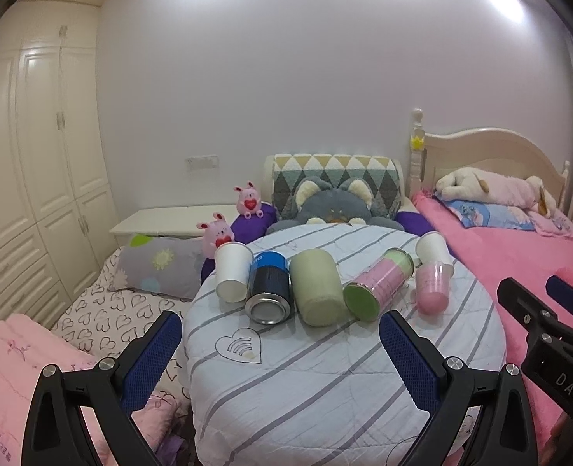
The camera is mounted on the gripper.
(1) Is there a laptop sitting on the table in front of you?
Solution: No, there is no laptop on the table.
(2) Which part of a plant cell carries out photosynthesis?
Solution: The chloroplast
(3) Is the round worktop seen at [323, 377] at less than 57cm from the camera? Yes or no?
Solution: Yes
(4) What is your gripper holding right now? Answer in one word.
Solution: Nothing
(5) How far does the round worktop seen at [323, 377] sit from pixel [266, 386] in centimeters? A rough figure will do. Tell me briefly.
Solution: Straight-line distance, pixel [266, 386] to the round worktop seen at [323, 377]: 7cm.
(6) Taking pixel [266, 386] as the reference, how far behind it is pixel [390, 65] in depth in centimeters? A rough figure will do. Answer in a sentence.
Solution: From the camera, pixel [390, 65] is more distant than pixel [266, 386] by 74cm.
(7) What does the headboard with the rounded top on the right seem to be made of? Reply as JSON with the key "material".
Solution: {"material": "wood"}
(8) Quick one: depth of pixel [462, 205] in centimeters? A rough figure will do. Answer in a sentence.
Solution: Pixel [462, 205] sits 97cm from the camera.
